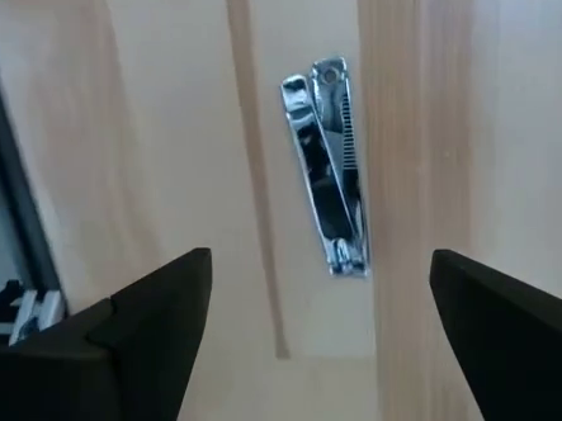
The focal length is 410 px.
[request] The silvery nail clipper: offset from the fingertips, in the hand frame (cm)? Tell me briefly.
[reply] 0.7 centimetres to the right, 1.2 centimetres up and 5.0 centimetres forward, relative to the hand.
